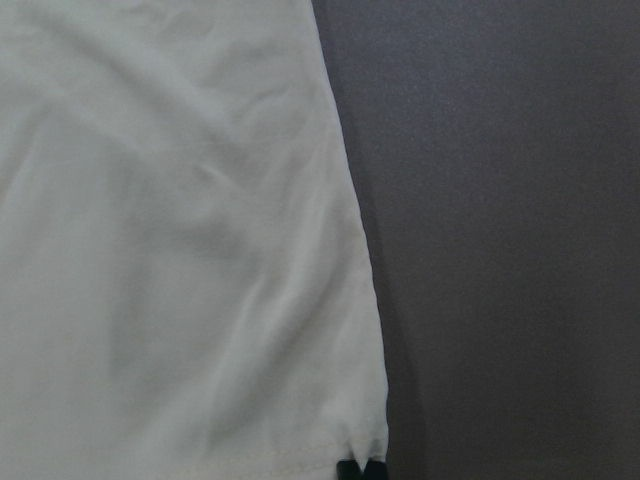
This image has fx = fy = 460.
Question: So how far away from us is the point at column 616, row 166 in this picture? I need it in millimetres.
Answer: 172

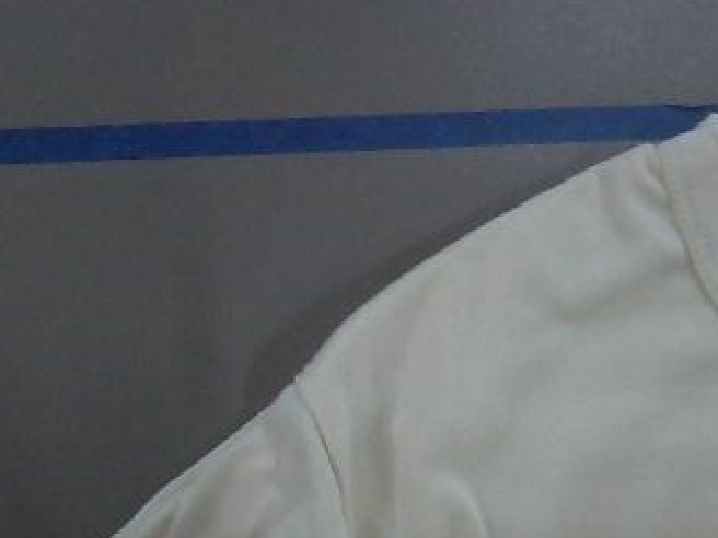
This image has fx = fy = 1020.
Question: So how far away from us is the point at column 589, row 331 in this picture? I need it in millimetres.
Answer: 267

